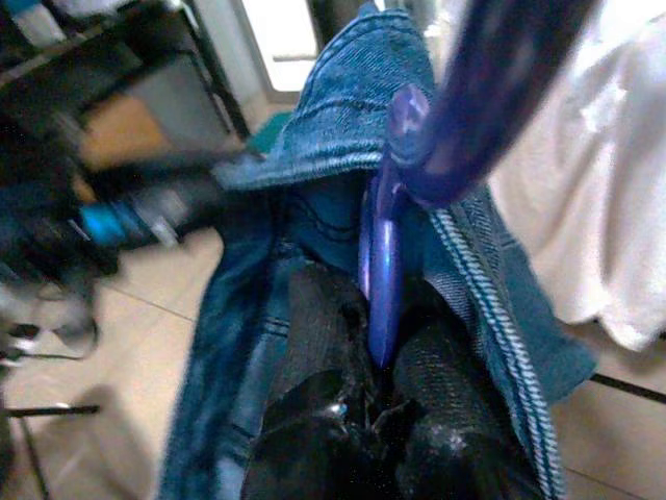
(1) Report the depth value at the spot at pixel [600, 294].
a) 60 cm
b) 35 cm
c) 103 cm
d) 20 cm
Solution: a
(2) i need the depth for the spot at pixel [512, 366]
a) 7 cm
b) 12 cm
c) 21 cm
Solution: a
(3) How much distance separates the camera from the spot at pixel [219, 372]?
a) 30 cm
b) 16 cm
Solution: b
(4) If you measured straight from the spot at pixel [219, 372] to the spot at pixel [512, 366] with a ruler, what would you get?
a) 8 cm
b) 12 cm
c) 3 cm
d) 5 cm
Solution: b
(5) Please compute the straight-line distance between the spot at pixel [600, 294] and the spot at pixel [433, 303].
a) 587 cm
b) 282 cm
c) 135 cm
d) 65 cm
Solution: d
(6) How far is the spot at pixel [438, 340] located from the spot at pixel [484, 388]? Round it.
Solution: 1 cm
